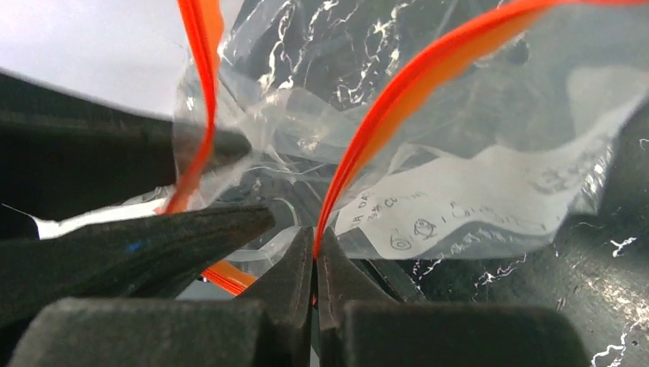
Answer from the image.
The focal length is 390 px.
[request] Give me the depth of pixel (149, 110).
(A) 61.0 centimeters
(B) 31.9 centimeters
[reply] A
[request] Is pixel (527, 125) less than 50 centimeters out from the lens?
(A) No
(B) Yes
[reply] B
[request] Length of the straight line joining pixel (548, 183) and pixel (149, 110)?
(A) 56.7 centimeters
(B) 167.6 centimeters
(C) 97.5 centimeters
(D) 288.1 centimeters
[reply] A
[request] Give me the depth of pixel (34, 114).
(A) 2.4 centimeters
(B) 9.2 centimeters
(C) 4.7 centimeters
[reply] B
[request] how far apart pixel (453, 11) and pixel (184, 249)
(A) 2.9 centimeters
(B) 29.7 centimeters
(C) 13.7 centimeters
(D) 6.3 centimeters
[reply] B
[request] In this picture, how far from the camera is pixel (184, 249)?
(A) 19.8 centimeters
(B) 10.7 centimeters
(C) 36.9 centimeters
(D) 5.7 centimeters
[reply] B
